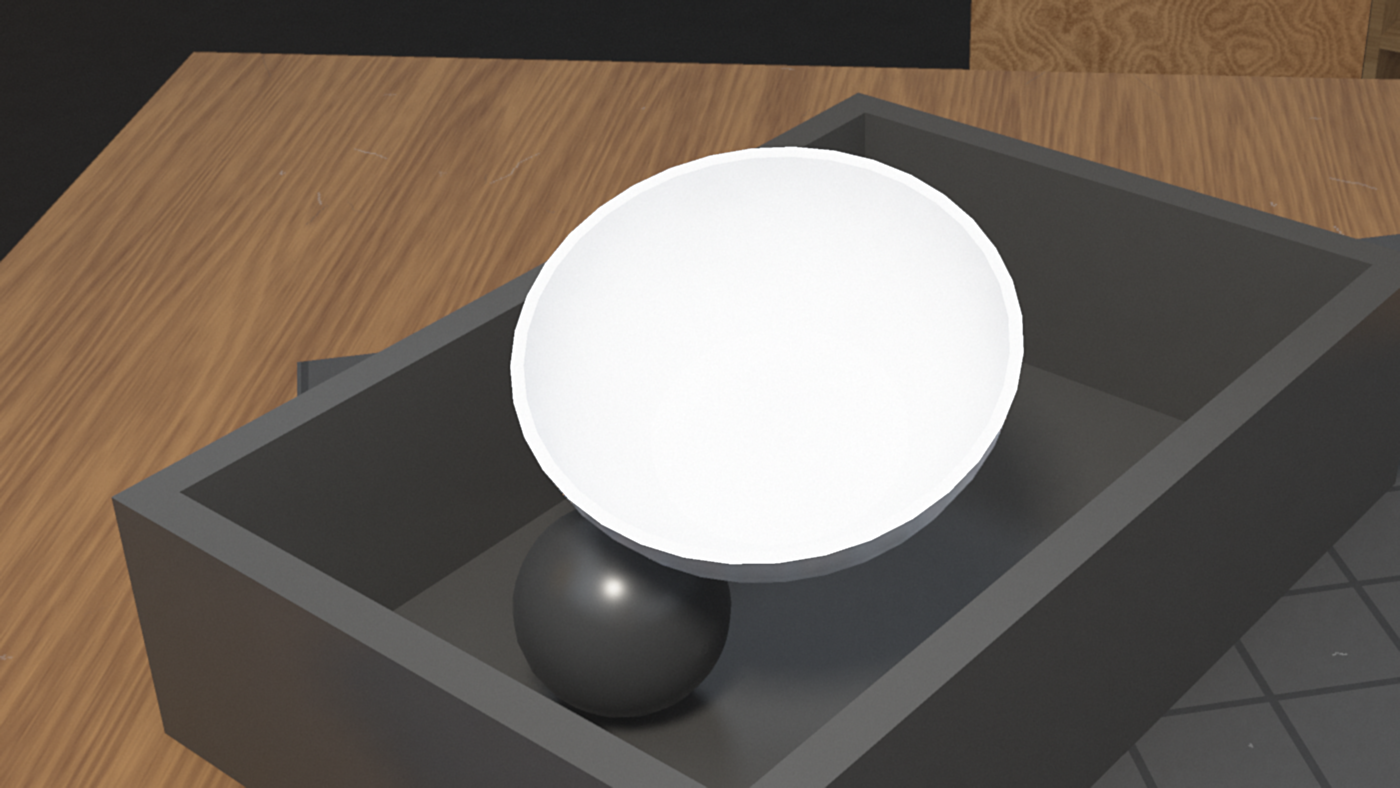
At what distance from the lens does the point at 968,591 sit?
0.59 metres

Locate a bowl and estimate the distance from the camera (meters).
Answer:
[768, 362], 0.556 meters

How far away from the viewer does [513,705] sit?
1.446 ft

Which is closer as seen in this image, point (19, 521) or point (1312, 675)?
point (1312, 675)

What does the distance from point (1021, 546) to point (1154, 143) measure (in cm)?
28.6

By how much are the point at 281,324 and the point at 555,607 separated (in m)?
0.26

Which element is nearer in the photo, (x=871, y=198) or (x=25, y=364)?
(x=871, y=198)

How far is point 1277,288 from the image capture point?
612mm

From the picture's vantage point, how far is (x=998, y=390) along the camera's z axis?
1.656 feet

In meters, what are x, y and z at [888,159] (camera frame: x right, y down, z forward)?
(0.062, -0.077, 0.691)

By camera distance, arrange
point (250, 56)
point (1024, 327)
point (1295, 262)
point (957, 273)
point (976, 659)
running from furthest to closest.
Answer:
1. point (250, 56)
2. point (1024, 327)
3. point (1295, 262)
4. point (957, 273)
5. point (976, 659)

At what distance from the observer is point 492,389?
591mm

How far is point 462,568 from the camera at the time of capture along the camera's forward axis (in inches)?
23.82

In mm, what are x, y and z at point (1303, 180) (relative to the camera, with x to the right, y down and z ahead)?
(229, -81, 801)

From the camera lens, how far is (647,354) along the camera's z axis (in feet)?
1.82

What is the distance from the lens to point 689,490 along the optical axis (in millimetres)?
536

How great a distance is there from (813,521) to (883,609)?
0.07m
